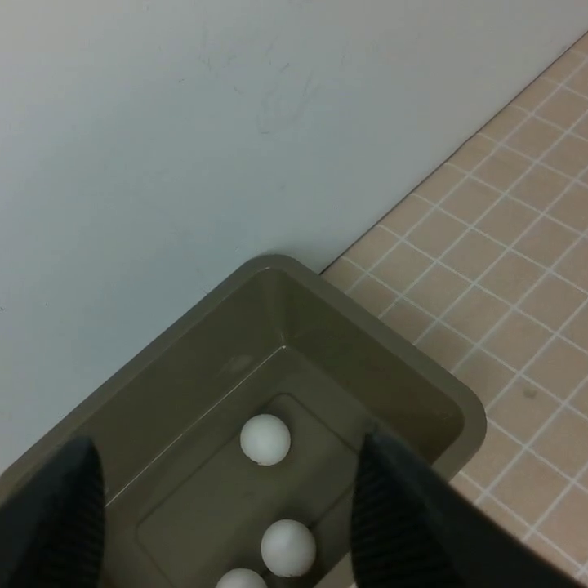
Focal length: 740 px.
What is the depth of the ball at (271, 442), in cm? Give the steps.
Real size ≈ 3.9 cm
Endpoints: (244, 425), (287, 453)
Apparent size = √((287 - 244)² + (453 - 425)²) = 51 px
Depth = focal length × real size / apparent size = 740 × 3.9 / 51 = 56.6 cm
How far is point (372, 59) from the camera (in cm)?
56.7
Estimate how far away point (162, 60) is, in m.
0.43
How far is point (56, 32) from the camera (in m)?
0.37
